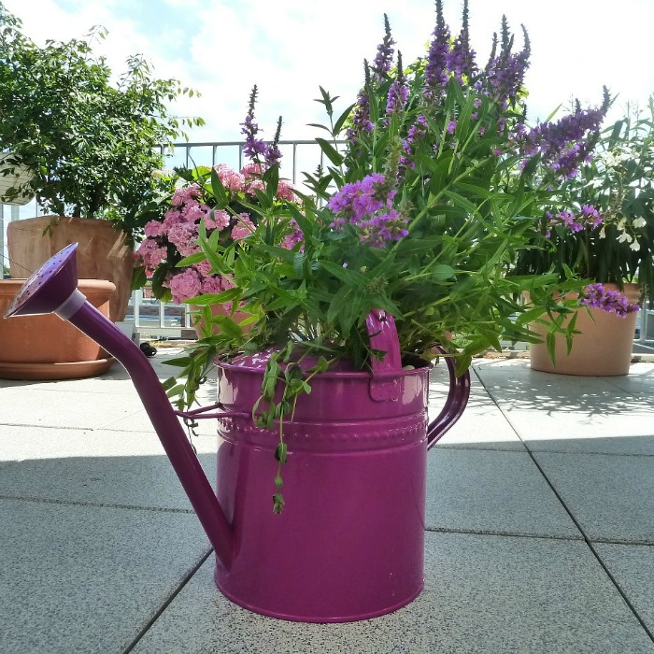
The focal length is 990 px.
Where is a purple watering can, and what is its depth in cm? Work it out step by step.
Location: (323, 468)
Edges: (32, 277), (420, 561)
Size in pixels = √((420 − 32)² + (561 − 277)²) = 481 px
Real size ≈ 46.4 cm
Depth = focal length × real size ÷ size in pixels = 990 × 46.4 ÷ 481 = 95.5 cm
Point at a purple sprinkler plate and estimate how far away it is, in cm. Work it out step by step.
Location: (48, 286)
Edges: (5, 317), (77, 248)
Size in pixels = √((77 − 5)² + (317 − 248)²) = 100 px
Real size ≈ 8.8 cm
Depth = focal length × real size ÷ size in pixels = 990 × 8.8 ÷ 100 = 87.1 cm
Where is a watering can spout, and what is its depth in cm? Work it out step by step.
Location: (142, 375)
Edges: (44, 265), (232, 557)
Size in pixels = √((232 − 44)² + (557 − 265)²) = 347 px
Real size ≈ 32.7 cm
Depth = focal length × real size ÷ size in pixels = 990 × 32.7 ÷ 347 = 93.3 cm
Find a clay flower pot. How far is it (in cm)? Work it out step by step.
Location: (91, 251)
Edges: (7, 228), (132, 272)
Size in pixels = √((132 − 7)² + (272 − 228)²) = 133 px
Real size ≈ 37.0 cm
Depth = focal length × real size ÷ size in pixels = 990 × 37.0 ÷ 133 = 275.4 cm
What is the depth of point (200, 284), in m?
2.484
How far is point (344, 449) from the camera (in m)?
0.939
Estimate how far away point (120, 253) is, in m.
2.850
